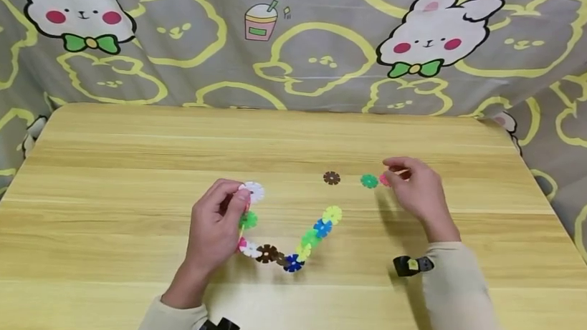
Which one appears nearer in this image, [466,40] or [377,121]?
[466,40]

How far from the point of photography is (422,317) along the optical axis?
535mm

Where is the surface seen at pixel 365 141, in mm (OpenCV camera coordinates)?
(154, -57, 720)

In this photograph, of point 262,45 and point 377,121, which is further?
point 377,121

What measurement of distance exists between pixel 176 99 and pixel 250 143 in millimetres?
202

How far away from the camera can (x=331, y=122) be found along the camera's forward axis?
740 mm

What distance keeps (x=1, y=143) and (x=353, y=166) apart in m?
0.64

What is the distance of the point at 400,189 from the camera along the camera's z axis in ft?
1.71

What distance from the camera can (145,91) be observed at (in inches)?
26.87

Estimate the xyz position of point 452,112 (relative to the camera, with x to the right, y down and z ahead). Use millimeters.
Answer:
(363, -133, 779)

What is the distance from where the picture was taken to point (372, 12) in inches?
21.71

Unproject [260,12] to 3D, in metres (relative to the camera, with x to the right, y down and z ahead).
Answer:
(-0.053, -0.277, 0.522)

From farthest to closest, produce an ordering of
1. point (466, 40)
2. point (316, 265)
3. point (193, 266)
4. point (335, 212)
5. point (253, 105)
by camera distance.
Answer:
point (253, 105) → point (466, 40) → point (316, 265) → point (335, 212) → point (193, 266)

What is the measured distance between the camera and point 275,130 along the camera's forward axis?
2.300 feet

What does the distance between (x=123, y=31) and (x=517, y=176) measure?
0.81 m

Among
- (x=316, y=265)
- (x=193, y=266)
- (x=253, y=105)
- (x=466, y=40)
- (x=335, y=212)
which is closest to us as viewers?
(x=193, y=266)

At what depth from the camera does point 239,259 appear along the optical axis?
1.774 feet

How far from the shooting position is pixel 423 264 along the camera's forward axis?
0.48m

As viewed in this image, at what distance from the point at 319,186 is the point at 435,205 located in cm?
21.3

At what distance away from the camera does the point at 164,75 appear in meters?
0.65

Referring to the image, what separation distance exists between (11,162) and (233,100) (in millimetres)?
433

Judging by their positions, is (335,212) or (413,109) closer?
(335,212)

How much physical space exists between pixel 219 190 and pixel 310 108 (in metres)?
0.40
